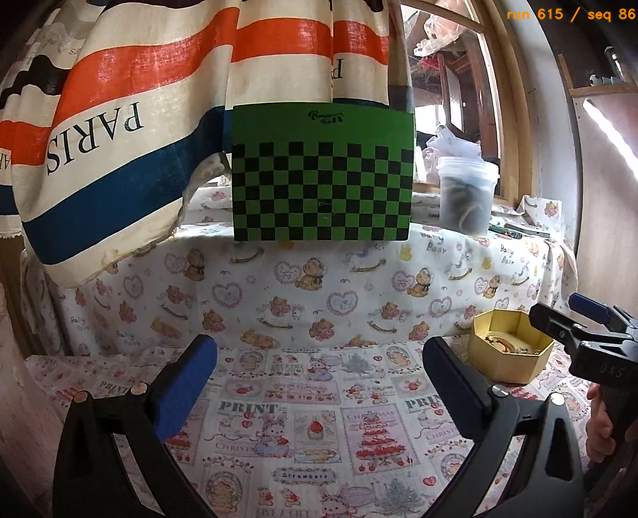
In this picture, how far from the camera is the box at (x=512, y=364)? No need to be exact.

Close to 19cm.

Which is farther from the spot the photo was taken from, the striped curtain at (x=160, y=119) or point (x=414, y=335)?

The more distant is point (x=414, y=335).

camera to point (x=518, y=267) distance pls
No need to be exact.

28cm from the camera.

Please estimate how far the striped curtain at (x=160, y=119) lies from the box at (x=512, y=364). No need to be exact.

47cm

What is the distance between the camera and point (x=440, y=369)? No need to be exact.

Somewhere near 8cm.

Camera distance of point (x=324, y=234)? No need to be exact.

It's 23cm away.

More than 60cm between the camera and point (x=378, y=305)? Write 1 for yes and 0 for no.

0

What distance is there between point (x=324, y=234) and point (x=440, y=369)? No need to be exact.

Roughly 17cm.

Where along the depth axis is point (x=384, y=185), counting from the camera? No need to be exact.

Maybe 22cm.

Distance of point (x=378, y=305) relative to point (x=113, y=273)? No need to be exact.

Somewhere around 34cm.

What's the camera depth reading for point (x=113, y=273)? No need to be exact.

Around 24cm.

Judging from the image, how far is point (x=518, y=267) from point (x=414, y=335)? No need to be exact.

About 20cm, straight-line.

